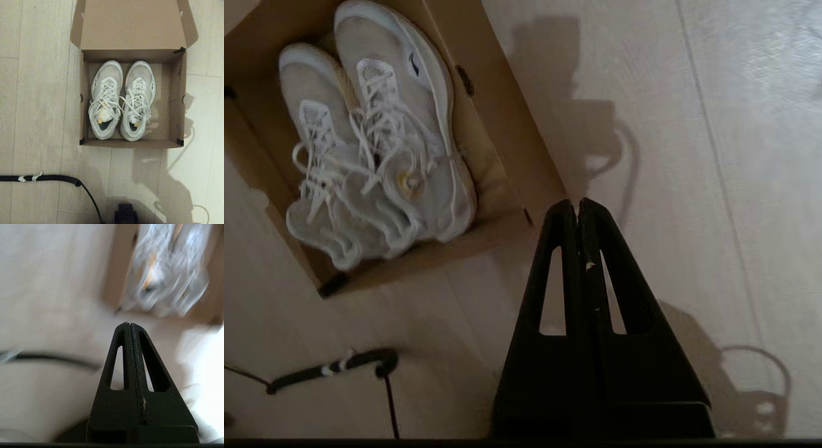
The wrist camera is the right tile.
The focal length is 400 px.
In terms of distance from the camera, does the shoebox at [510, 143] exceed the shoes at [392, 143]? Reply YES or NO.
NO
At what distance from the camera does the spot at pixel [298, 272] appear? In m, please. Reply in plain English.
The spot at pixel [298, 272] has a depth from the camera of 0.710 m.
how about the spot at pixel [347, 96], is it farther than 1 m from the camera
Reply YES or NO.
NO
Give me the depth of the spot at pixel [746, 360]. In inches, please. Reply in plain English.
The camera is separated from the spot at pixel [746, 360] by 19.6 in.
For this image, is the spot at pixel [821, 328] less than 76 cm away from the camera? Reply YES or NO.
YES
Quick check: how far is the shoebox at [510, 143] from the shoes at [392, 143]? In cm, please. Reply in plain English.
A straight line from the shoebox at [510, 143] to the shoes at [392, 143] would be 16.0 cm long.
